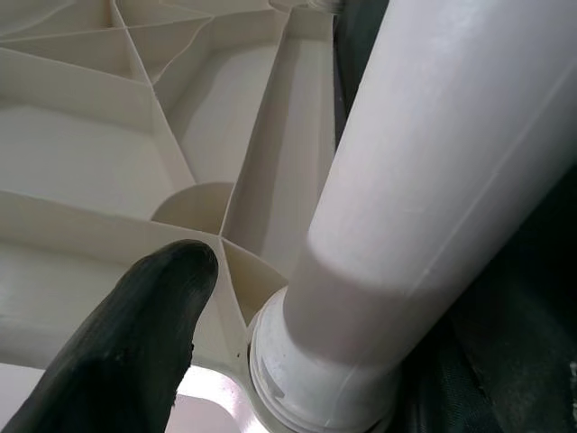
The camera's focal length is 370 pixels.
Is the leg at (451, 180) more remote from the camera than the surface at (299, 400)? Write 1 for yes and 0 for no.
0

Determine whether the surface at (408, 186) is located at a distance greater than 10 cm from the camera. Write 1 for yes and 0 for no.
0

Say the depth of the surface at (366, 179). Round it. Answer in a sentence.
From the viewpoint of this photo, the surface at (366, 179) is 6 cm away.

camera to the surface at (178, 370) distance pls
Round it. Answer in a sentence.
The range from the camera to the surface at (178, 370) is 7 cm.

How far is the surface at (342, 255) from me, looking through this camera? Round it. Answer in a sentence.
Measured from the camera, the surface at (342, 255) is 7 cm away.

